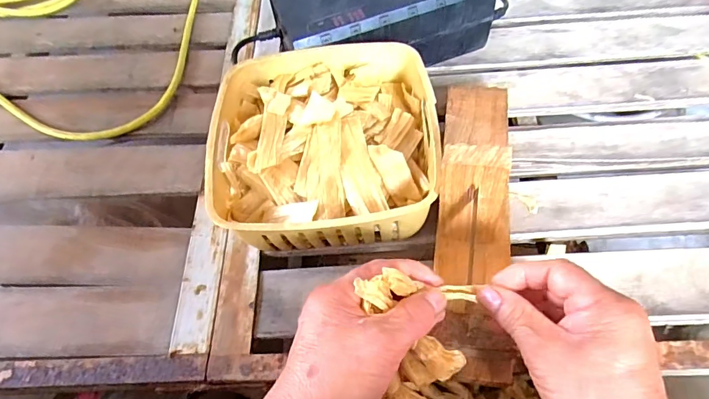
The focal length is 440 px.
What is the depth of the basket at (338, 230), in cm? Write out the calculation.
Opposite edges: (205, 147), (441, 147)
Real size ~ 21.2 cm
Size in the image = 441 - 205 = 236 px
Distance = focal length * real size / size in the image = 440 * 21.2 / 236 = 39.5 cm
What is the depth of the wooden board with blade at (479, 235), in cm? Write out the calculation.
Opposite edges: (470, 86), (477, 383)
Real size ~ 23.1 cm
Size in the image = sqrt((477 - 470)**2 + (383 - 86)**2) = 297 px
Distance = focal length * real size / size in the image = 440 * 23.1 / 297 = 34.2 cm
